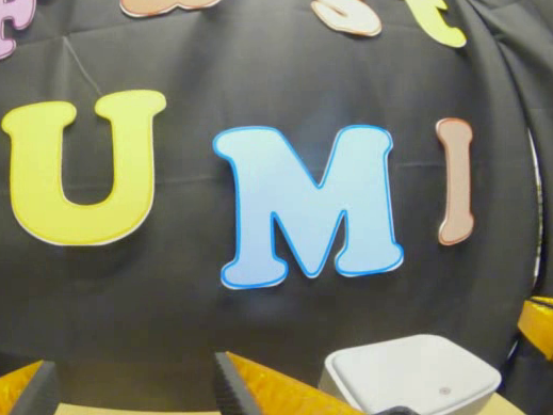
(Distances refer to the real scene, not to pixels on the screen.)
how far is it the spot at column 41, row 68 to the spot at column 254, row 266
575mm.
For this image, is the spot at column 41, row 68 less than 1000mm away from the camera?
Yes.
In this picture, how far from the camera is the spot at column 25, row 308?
473mm.
